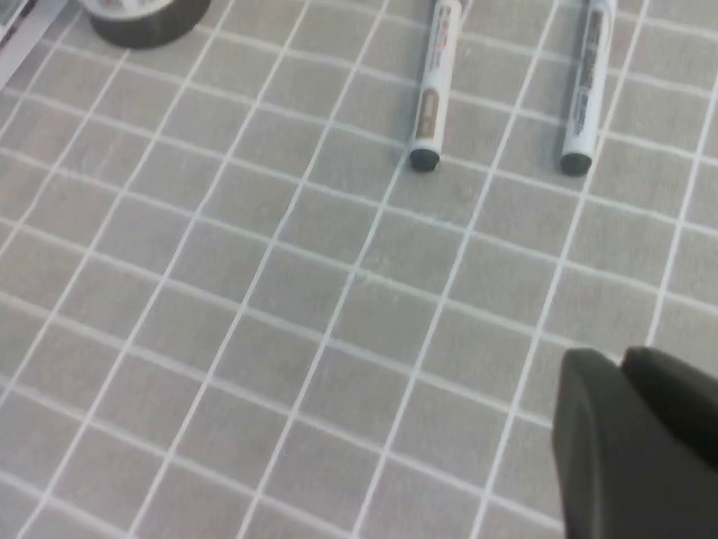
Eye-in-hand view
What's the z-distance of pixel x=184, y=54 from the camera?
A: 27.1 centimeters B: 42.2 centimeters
B: 42.2 centimeters
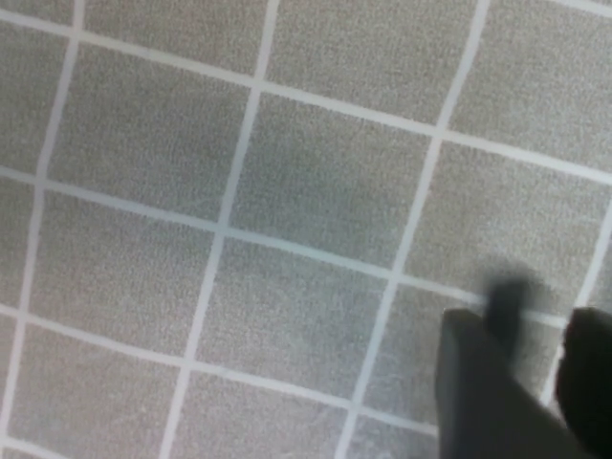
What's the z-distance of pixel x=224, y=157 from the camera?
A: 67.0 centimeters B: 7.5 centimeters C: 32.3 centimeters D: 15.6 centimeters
D: 15.6 centimeters
